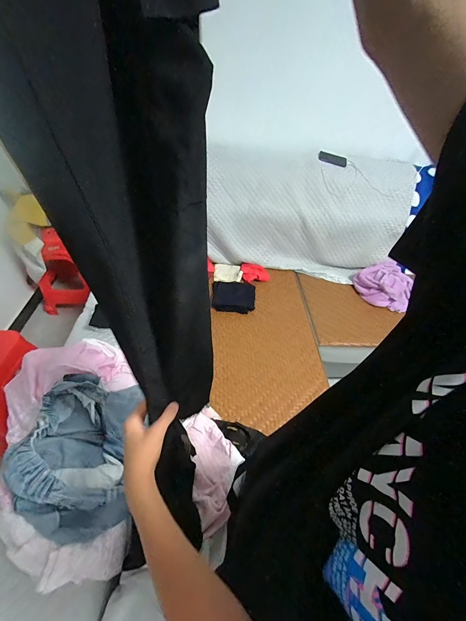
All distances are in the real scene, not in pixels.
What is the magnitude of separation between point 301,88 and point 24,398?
4.822 ft

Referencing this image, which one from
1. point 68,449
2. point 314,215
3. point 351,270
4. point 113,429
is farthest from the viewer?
point 351,270

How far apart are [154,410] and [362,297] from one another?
4.705 feet

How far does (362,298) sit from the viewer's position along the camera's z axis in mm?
1526

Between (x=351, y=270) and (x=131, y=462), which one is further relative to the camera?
(x=351, y=270)

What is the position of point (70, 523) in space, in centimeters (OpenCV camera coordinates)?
(-32.6, 42.8, 54.0)

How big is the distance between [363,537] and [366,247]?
5.455ft

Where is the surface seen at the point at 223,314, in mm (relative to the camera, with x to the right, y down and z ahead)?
(-48, 21, 1344)

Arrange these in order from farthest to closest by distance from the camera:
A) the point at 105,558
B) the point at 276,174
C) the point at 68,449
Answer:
the point at 276,174 → the point at 68,449 → the point at 105,558

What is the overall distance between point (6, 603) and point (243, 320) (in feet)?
3.541

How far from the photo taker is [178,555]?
1.014 feet

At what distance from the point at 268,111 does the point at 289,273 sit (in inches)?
32.87

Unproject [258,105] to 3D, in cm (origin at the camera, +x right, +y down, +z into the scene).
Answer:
(12.7, -102.6, 134.6)

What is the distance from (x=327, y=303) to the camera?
1481 mm

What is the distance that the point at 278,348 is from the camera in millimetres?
1213

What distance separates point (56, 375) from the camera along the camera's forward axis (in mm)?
739

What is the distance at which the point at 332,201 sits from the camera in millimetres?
1488

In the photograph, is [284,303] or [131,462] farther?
[284,303]

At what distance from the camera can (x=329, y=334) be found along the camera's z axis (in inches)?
52.00

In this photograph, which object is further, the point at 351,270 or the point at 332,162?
the point at 351,270

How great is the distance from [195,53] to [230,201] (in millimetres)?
1298

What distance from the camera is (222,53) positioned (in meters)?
1.145

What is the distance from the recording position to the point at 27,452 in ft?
1.783
